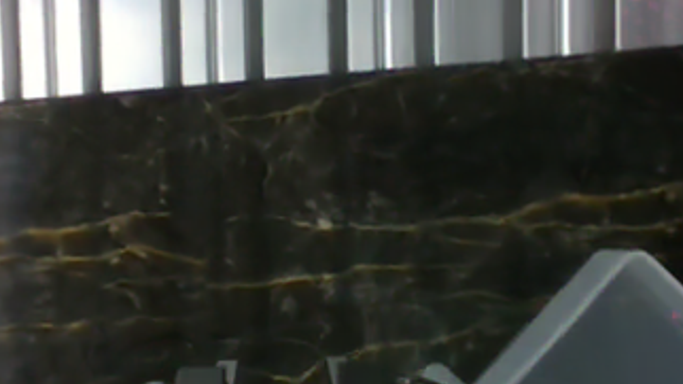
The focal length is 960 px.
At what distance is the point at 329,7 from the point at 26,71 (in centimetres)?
15.1

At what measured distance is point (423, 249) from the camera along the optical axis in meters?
0.451

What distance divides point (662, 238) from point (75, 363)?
0.928ft

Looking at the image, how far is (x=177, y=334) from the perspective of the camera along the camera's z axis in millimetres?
466

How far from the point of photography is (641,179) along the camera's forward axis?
0.438 meters

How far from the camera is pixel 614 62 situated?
43.3 cm

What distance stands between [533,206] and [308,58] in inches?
4.87

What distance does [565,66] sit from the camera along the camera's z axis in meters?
0.435

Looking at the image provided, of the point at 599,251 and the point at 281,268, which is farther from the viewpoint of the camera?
the point at 281,268

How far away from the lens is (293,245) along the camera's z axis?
45.6 cm

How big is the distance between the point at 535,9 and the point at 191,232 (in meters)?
0.191

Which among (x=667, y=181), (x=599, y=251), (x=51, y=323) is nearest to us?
(x=599, y=251)

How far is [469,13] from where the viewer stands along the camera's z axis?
43.6cm

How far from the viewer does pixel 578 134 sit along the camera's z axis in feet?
1.437

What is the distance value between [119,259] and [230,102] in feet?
0.308

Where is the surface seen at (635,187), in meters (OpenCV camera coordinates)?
(0.132, -0.002, 0.439)

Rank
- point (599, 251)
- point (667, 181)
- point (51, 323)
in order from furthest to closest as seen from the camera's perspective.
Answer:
point (51, 323)
point (667, 181)
point (599, 251)

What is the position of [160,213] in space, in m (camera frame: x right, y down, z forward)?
(-0.087, 0.010, 0.459)

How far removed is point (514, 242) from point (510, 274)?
0.015m

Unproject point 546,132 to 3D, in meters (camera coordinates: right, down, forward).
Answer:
(0.093, -0.027, 0.439)

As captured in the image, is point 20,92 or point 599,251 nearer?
point 599,251

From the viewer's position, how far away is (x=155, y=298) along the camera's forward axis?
1.523 ft

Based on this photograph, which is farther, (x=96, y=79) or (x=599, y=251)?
(x=96, y=79)
